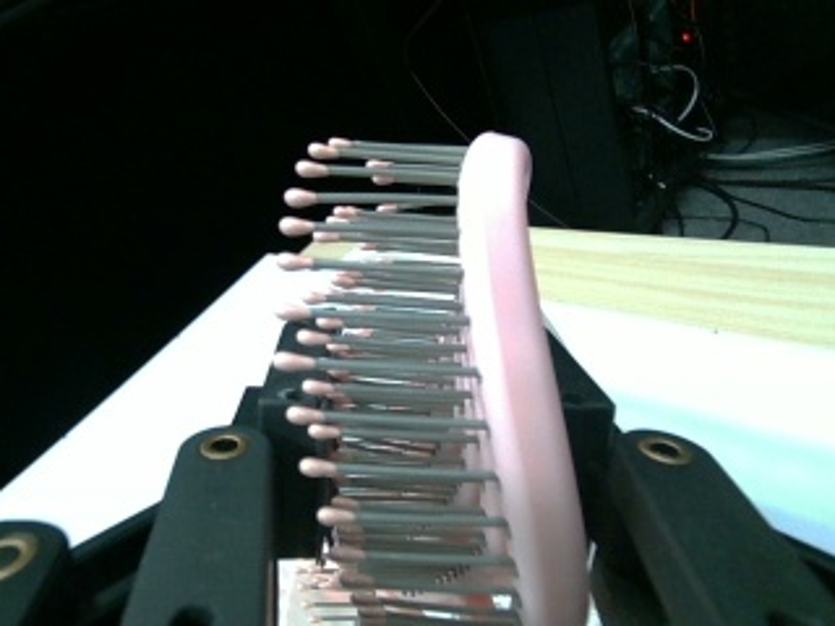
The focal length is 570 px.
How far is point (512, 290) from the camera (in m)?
0.071
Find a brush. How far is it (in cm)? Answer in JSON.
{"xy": [478, 494], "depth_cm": 7.2}
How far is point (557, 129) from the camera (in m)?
1.210
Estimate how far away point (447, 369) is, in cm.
7.7
